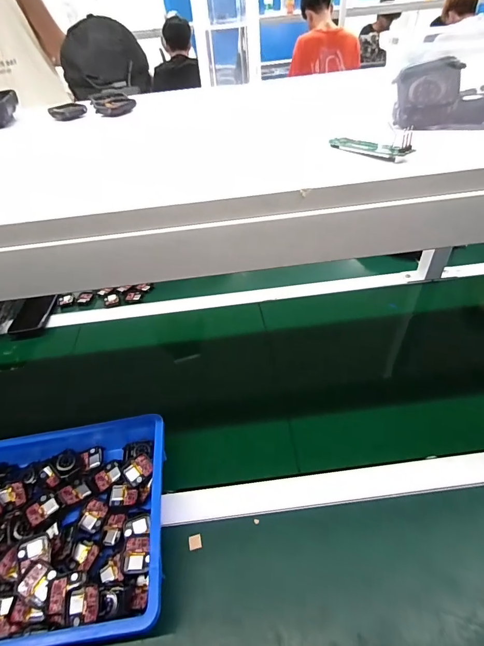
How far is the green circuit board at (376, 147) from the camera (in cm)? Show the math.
Edge pixels: (330, 146), (412, 134)
True span ~ 6.2 cm
Apparent span = sqrt((412 - 330)**2 + (146 - 134)**2) = 83 px
Focal length ~ 350 px
Depth = focal length * true span / apparent span = 350 * 6.2 / 83 = 26.1 cm
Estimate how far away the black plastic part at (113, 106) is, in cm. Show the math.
Edge pixels: (91, 104), (135, 101)
True span ~ 5.6 cm
Apparent span = sqrt((135 - 91)**2 + (104 - 101)**2) = 44 px
Depth = focal length * true span / apparent span = 350 * 5.6 / 44 = 44.5 cm
